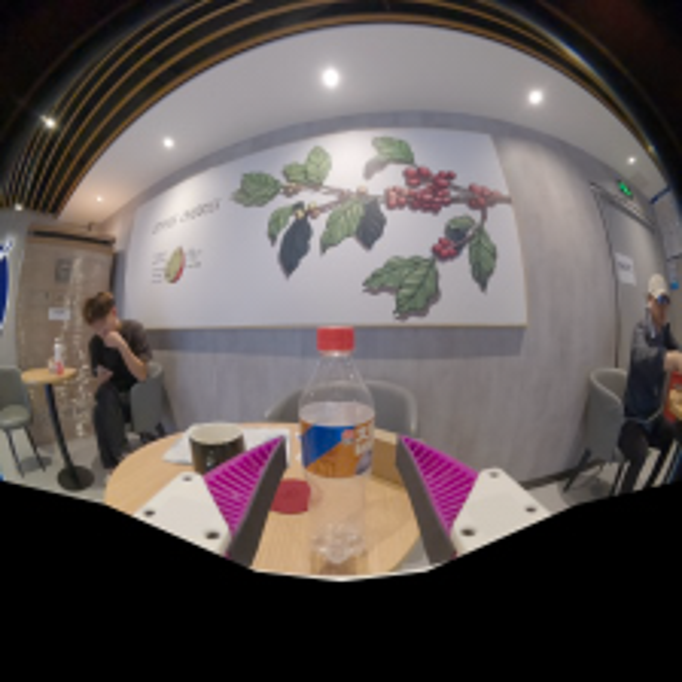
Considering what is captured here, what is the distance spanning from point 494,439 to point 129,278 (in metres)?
3.088

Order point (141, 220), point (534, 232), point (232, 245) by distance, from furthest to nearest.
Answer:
point (141, 220), point (232, 245), point (534, 232)

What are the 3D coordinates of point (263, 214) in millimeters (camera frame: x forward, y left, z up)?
(1410, 462, 743)

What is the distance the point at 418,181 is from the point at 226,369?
5.207ft

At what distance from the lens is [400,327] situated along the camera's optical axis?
4.289ft

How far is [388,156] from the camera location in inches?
48.35

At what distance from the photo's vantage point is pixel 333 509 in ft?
0.661

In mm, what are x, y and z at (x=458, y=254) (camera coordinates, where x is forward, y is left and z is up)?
(1207, -590, 433)

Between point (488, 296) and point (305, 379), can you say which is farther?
point (305, 379)

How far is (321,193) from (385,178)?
0.365 m

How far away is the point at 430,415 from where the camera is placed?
1.327 metres

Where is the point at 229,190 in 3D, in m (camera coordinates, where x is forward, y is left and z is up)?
(1.465, 0.747, 1.004)

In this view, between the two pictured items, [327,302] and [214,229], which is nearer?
[327,302]

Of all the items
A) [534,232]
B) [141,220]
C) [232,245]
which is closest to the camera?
[534,232]

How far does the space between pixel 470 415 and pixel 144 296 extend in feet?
8.181

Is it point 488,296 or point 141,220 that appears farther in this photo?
point 141,220

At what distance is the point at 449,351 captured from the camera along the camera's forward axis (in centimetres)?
127.3

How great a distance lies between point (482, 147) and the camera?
43.24 inches

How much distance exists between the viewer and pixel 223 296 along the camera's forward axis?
1.511 meters

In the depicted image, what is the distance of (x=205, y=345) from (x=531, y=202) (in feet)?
7.341

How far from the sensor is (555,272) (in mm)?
1110

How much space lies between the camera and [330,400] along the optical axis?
195 mm

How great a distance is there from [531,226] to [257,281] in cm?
162.3
